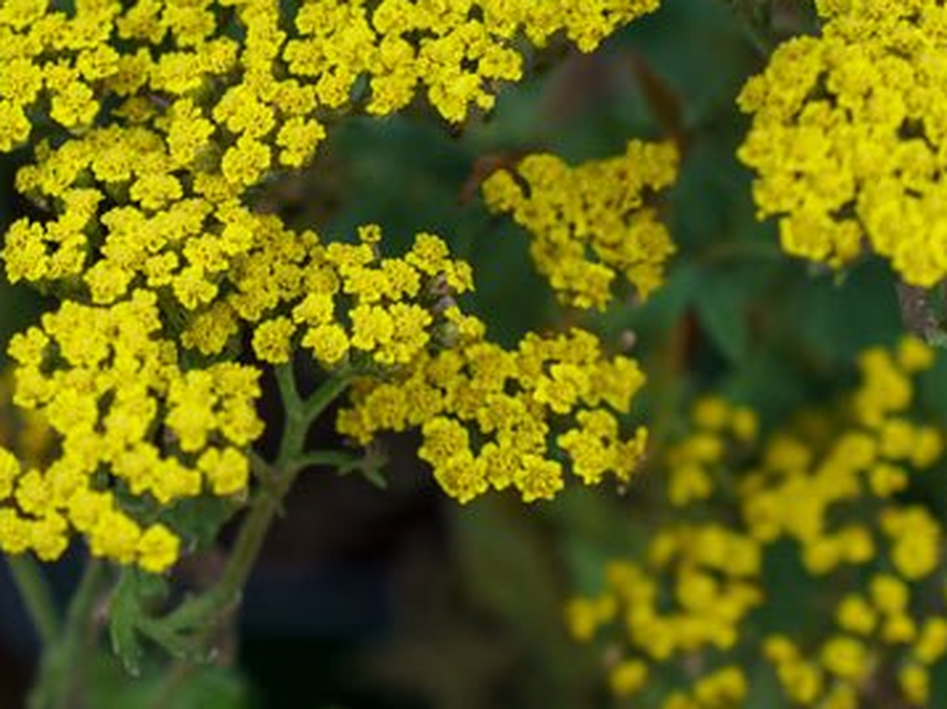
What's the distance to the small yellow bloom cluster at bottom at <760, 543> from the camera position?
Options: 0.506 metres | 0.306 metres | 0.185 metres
0.306 metres

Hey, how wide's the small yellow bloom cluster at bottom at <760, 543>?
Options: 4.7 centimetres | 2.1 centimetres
4.7 centimetres

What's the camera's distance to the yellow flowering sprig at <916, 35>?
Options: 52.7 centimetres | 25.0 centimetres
25.0 centimetres

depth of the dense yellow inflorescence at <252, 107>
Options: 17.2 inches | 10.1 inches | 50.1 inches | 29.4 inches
10.1 inches

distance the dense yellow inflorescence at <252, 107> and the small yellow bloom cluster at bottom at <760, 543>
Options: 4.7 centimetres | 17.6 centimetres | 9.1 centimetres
9.1 centimetres

